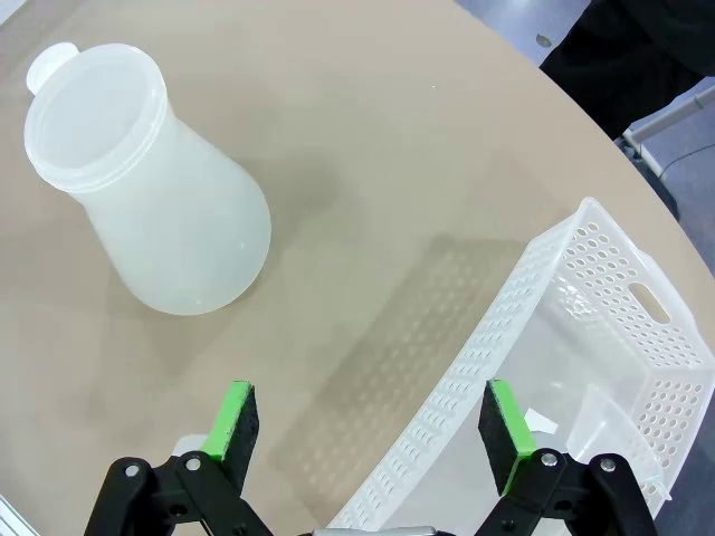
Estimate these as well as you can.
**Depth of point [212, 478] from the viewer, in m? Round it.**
0.08 m

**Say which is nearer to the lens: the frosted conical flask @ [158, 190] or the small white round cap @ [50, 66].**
The frosted conical flask

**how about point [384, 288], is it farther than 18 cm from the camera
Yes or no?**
Yes

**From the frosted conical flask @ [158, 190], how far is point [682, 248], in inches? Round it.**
18 in

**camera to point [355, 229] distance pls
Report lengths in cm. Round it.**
27 cm

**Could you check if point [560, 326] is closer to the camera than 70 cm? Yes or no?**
Yes

